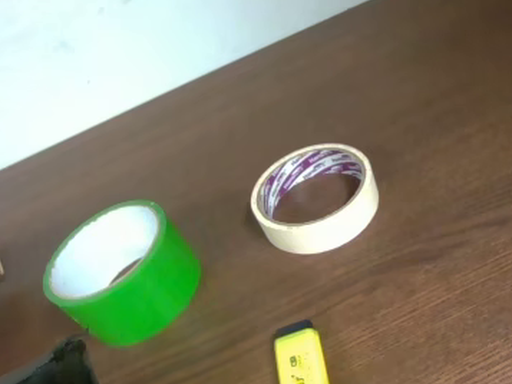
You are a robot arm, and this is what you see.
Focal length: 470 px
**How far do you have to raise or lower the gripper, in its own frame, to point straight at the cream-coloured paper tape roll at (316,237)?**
0.084 metres down

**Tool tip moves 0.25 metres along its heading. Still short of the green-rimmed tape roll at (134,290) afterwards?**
no

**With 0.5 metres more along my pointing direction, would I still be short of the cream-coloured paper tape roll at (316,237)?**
no

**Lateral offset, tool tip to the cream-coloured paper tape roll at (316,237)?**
0.006 metres left

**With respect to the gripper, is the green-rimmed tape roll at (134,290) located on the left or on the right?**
left

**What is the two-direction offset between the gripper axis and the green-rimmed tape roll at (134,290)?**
0.116 metres left / 0.100 metres down

